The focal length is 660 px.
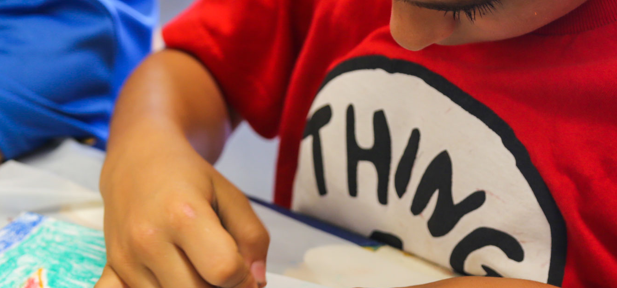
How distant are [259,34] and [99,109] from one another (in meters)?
0.22

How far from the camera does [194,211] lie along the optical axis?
42 cm

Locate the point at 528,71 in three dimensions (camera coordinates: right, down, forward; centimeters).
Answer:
(15, -5, 49)

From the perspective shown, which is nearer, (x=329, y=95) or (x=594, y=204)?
(x=594, y=204)

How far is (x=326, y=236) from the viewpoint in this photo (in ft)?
1.88

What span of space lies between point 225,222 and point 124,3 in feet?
1.52

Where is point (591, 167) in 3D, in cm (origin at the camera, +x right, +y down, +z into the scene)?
(19, 2, 47)

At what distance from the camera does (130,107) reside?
58 centimetres

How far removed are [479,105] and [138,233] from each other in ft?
0.88

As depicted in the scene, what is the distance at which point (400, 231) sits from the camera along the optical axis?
55 cm

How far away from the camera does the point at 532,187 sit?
0.48 metres

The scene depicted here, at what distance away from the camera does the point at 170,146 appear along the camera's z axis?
19.6 inches

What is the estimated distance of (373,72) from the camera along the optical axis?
57cm

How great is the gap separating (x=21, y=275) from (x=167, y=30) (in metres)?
0.31

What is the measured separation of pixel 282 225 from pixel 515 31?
0.25m

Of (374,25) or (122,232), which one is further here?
(374,25)

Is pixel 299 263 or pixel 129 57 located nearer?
pixel 299 263

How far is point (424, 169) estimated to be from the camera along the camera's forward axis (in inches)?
21.1

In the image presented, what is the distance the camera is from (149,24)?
33.1 inches

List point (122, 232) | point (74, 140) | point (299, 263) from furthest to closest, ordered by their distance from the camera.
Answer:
point (74, 140) > point (299, 263) > point (122, 232)

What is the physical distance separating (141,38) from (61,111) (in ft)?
0.59

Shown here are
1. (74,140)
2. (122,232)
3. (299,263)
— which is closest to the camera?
(122,232)

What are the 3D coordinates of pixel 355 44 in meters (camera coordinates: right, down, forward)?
(0.04, -0.09, 0.61)
